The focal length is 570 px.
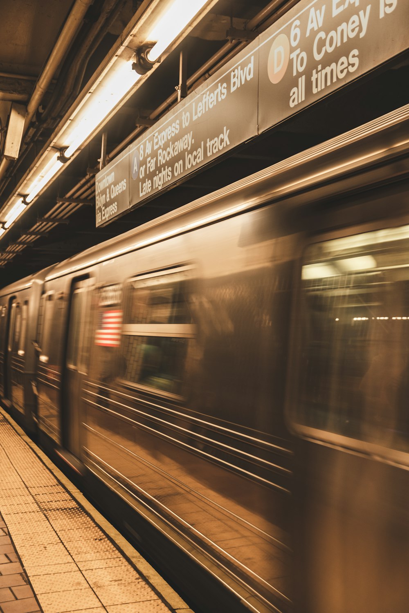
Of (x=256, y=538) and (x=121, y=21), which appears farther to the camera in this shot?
(x=121, y=21)

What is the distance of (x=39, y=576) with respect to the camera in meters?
3.64

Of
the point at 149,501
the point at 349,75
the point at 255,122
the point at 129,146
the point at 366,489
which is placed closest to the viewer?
the point at 366,489

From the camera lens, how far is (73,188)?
8.92 metres

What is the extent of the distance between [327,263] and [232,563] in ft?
5.21

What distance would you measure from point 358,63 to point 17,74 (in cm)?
487

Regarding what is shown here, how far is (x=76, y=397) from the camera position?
5.95 metres

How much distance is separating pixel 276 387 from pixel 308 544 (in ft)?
2.13

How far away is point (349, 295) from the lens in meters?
2.17

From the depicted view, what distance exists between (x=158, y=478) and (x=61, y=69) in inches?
180

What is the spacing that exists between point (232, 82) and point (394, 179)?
71.2 inches

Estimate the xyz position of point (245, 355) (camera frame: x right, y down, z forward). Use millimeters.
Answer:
(199, 241, 2785)

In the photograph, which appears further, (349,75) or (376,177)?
(349,75)

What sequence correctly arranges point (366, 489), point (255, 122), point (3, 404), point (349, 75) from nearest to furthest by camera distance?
1. point (366, 489)
2. point (349, 75)
3. point (255, 122)
4. point (3, 404)

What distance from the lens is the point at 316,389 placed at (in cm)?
227

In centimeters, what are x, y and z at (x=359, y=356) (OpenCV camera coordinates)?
(57, 18, 208)

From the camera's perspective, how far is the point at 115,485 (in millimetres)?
4656

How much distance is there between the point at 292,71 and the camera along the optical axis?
9.63ft

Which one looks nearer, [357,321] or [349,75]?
[357,321]

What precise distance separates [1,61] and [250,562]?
5.75 metres

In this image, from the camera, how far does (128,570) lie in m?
3.77

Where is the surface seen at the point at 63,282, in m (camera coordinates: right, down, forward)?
(-1.66, -0.29, 6.73)

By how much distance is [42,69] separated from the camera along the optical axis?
520 cm
